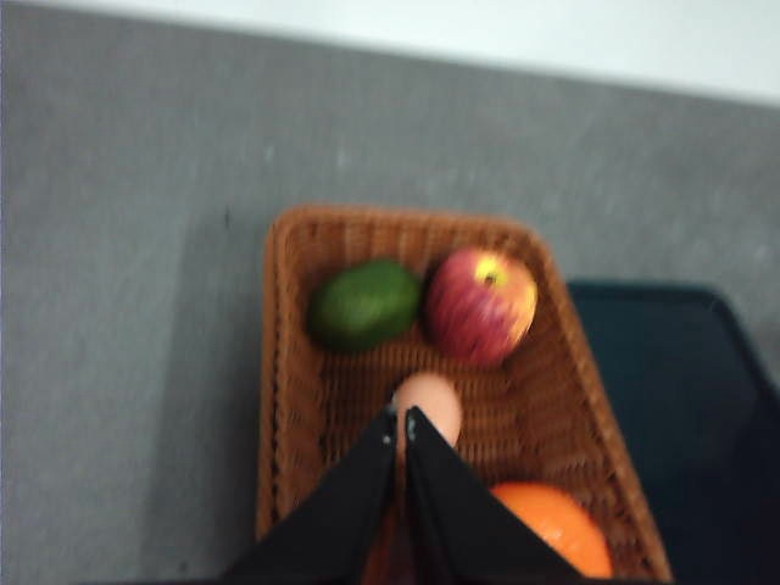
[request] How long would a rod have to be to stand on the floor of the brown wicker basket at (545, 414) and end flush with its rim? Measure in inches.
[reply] Roughly 2.1 inches.
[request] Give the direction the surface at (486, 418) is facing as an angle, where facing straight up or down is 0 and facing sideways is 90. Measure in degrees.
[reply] Roughly 2 deg.
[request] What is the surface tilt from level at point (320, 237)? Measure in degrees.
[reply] Roughly 64 deg.
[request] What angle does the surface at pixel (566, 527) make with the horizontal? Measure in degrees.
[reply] Roughly 11 deg.
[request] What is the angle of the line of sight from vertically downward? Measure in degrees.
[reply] Roughly 38 deg.
